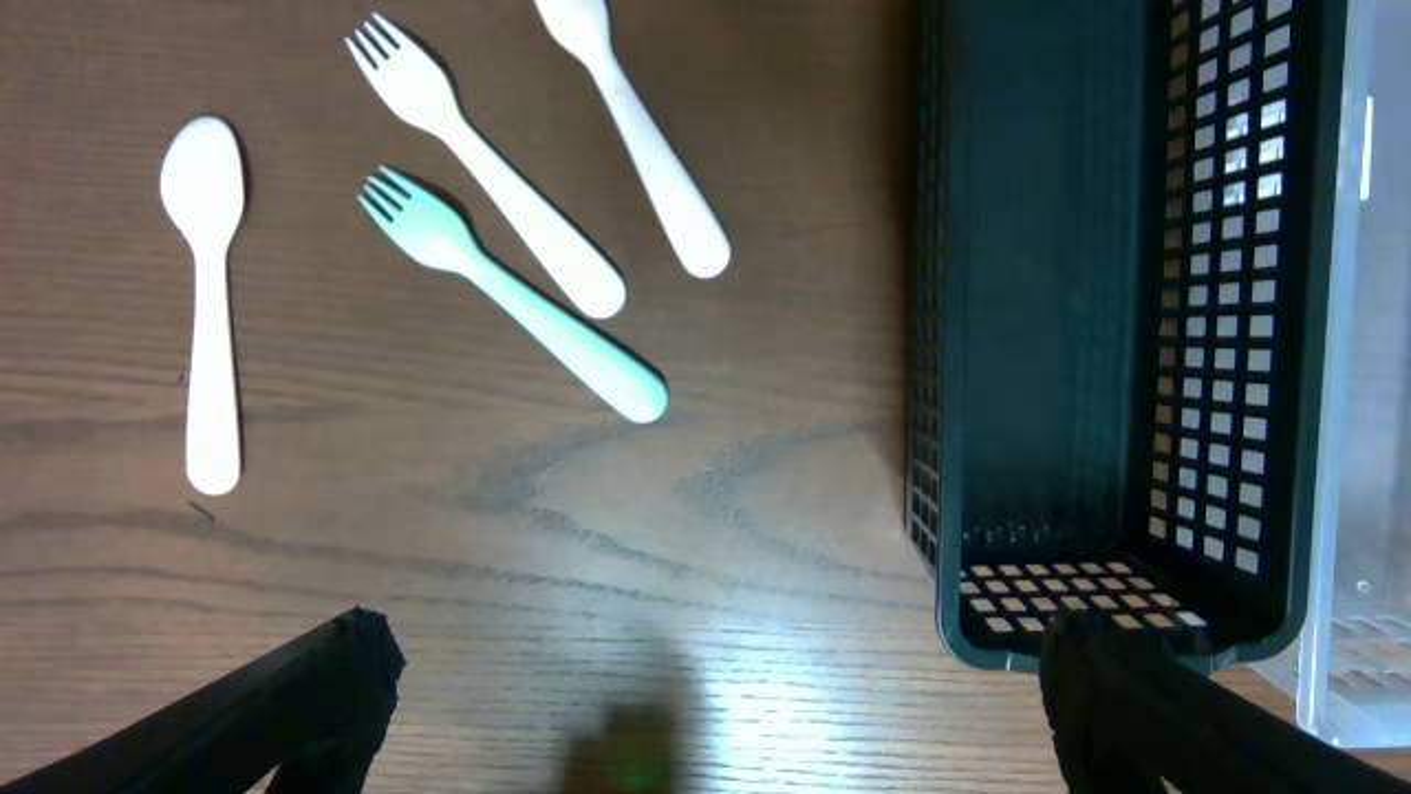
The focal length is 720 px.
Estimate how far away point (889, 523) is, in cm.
32.5
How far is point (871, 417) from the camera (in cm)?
32.0
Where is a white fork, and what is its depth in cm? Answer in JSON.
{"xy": [408, 80], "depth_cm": 29.6}
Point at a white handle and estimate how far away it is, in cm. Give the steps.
Pixel: (569, 256)
Edges: (453, 128), (616, 310)
Size in the image = sqrt((616 - 453)^2 + (310 - 128)^2) = 244 px
True size: about 10.3 cm
Depth = focal length * true size / size in the image = 720 * 10.3 / 244 = 30.4 cm
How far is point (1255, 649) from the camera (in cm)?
24.5
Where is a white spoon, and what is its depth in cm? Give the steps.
Pixel: (203, 175)
Edges: (202, 117), (202, 492)
Size in the image = 492 - 117 = 375 px
True size: about 16.0 cm
Depth = focal length * true size / size in the image = 720 * 16.0 / 375 = 30.7 cm
